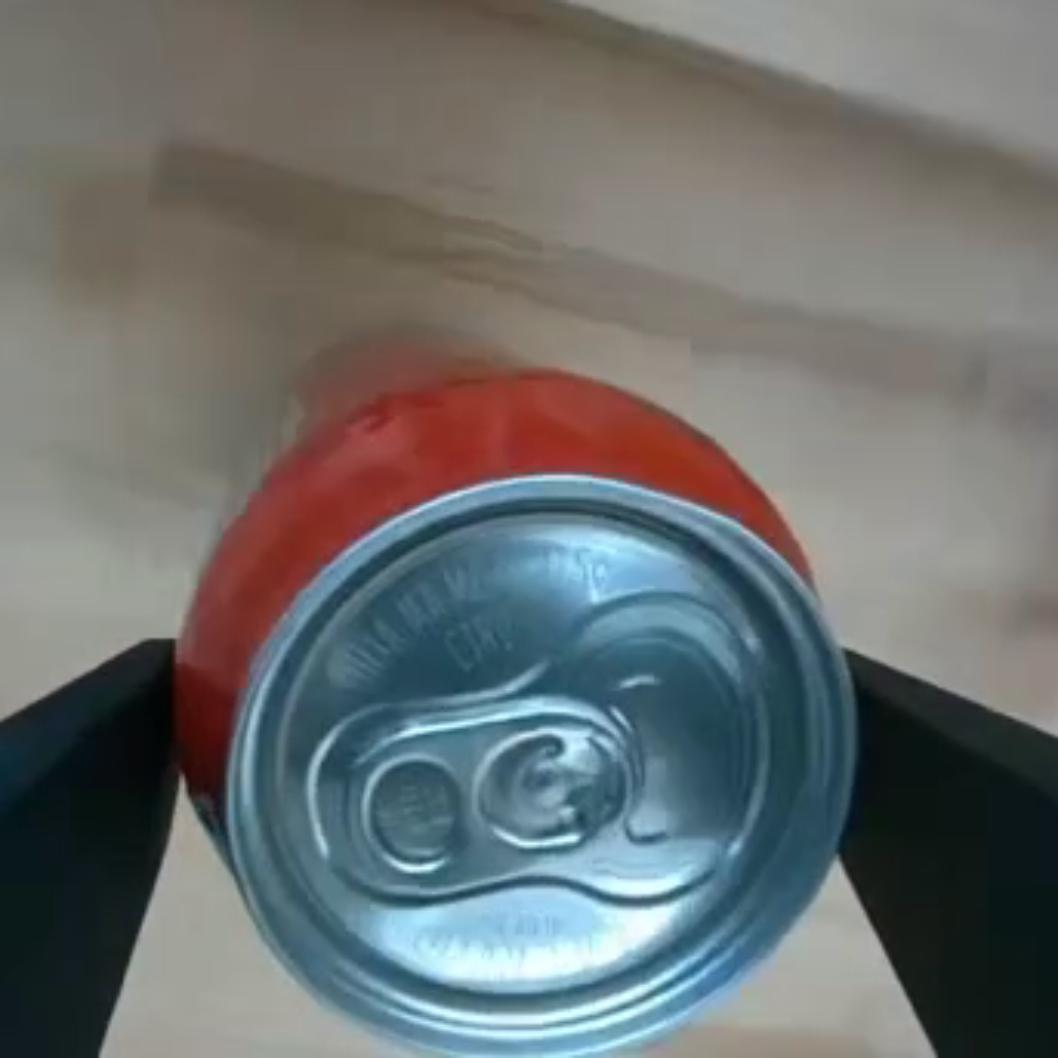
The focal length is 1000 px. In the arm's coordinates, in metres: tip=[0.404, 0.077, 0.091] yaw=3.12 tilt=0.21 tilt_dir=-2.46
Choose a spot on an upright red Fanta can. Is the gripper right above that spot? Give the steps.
Upright red Fanta can: at (507, 689)
Going straight down, the gripper lands at: (496, 686)
Error right in the image ≈ -0.004 m
Error up in the image ≈ 0.007 m
Image right, in the arm's axes = (cos(yaw), sin(yaw)) = (cos(3.12), sin(3.12)) = (-1.000, 0.022)
Image up, in the arm's axes = (-sin(yaw), cos(yaw)) = (-0.022, -1.000)
Move = error right × image right + error up × image up = -0.004 × (-1.000, 0.022) + 0.007 × (-0.022, -1.000) = (0.004, -0.007) m
New position = tip + move = (0.404, 0.077) + (0.004, -0.007) = (0.408, 0.070) m
Length of the move = √(0.004² + (-0.007)²) = 0.008 m
Lined up (within 0.02 m)? 0.008 < 0.02, so yes
